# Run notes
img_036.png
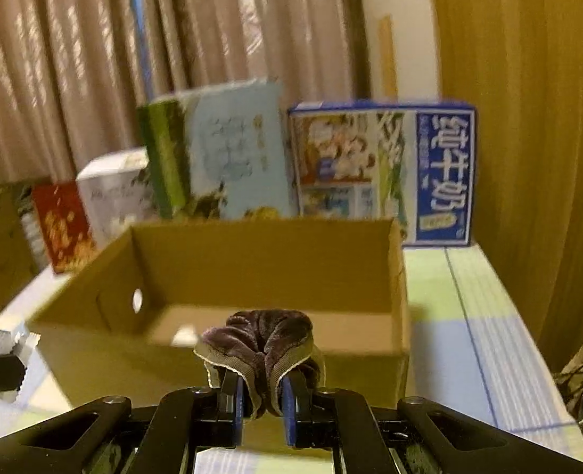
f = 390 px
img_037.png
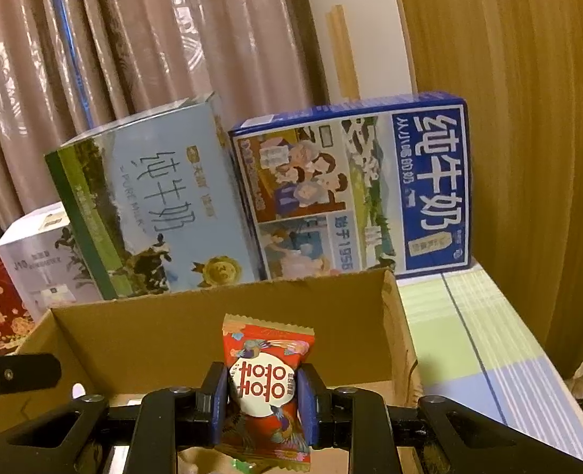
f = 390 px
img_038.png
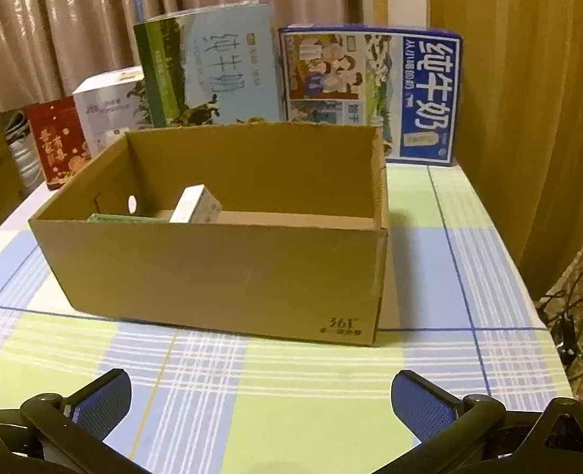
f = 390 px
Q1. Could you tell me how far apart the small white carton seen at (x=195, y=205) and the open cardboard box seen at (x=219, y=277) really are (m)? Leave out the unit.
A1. 0.110

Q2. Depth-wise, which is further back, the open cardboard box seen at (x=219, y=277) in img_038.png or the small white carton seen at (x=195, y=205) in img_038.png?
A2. small white carton

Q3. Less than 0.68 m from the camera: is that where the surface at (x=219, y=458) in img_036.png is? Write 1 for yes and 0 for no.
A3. 1

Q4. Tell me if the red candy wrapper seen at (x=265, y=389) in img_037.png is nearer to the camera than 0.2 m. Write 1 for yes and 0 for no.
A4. 1

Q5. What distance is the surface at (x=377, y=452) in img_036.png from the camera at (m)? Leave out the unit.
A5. 0.064

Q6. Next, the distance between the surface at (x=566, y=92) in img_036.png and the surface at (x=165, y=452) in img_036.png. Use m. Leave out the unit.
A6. 0.807

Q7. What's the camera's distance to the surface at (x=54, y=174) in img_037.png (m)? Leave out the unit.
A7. 0.398

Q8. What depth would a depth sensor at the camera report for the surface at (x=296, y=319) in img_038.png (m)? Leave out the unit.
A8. 0.347

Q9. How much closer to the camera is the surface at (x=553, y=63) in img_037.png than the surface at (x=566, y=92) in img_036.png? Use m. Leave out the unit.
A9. 0.084

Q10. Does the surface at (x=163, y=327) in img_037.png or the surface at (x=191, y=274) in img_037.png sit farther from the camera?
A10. surface at (x=191, y=274) in img_037.png

